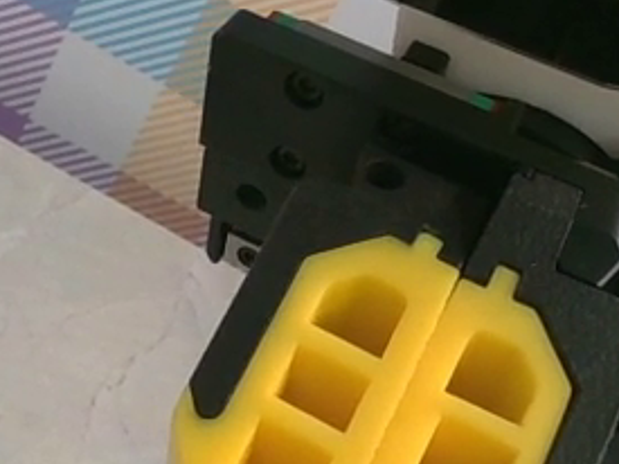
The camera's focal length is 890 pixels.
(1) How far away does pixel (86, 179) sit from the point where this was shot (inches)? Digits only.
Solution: 30.2
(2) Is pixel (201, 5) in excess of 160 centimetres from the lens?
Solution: no
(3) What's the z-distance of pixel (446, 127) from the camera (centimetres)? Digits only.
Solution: 13.5
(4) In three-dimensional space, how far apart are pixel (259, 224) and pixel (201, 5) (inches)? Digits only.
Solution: 22.1
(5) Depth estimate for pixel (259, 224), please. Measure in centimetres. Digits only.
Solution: 16.4
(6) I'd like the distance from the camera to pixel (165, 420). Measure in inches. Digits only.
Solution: 21.1
